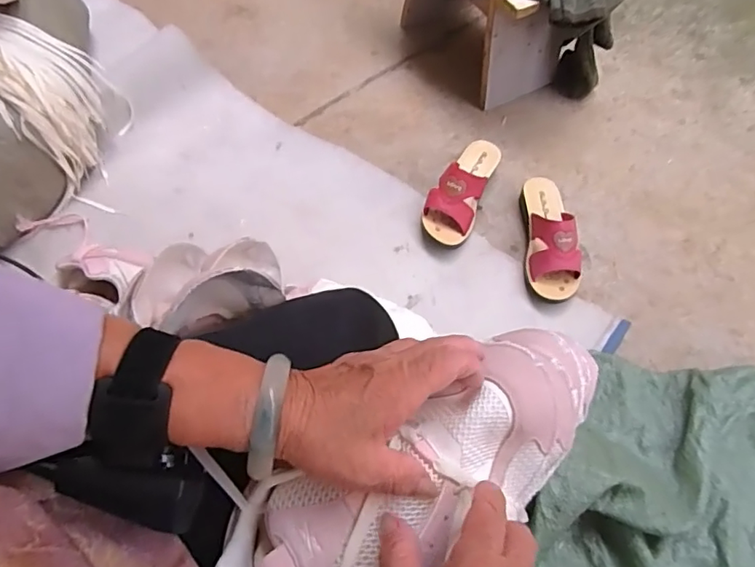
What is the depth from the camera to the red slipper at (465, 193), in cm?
91.2
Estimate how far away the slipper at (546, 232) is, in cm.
87.0
